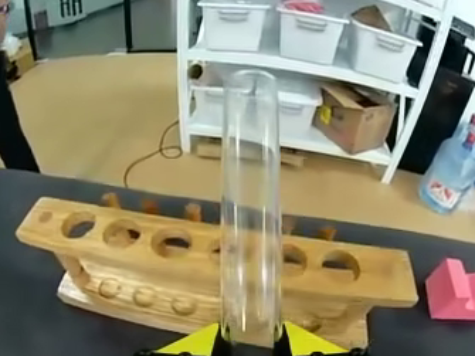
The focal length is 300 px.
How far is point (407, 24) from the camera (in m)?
1.308
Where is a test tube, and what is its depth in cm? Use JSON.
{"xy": [250, 159], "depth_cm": 10.4}
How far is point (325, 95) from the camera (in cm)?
139.0
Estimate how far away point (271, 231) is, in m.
0.102
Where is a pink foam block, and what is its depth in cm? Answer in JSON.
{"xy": [458, 294], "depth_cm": 20.1}
